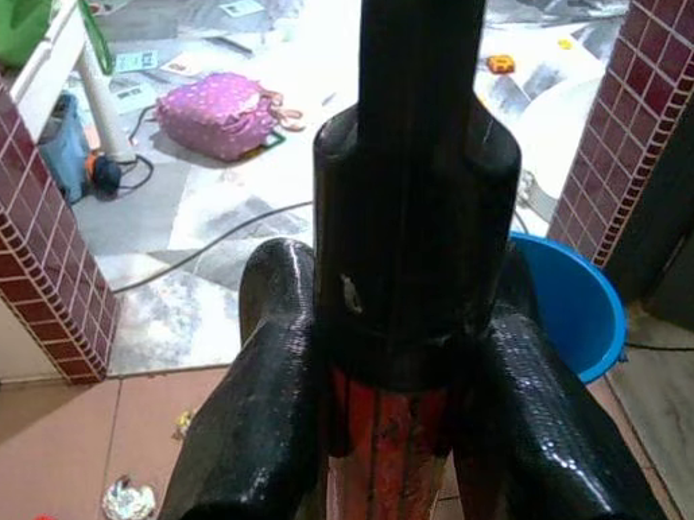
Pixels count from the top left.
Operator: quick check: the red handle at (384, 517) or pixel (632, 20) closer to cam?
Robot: red handle at (384, 517)
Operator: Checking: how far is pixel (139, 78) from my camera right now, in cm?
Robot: 164.4
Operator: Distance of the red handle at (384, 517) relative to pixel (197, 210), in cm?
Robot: 119.6
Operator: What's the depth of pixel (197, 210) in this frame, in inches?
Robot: 48.3
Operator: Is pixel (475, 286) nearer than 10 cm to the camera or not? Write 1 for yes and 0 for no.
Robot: 1
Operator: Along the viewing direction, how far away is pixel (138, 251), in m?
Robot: 1.149
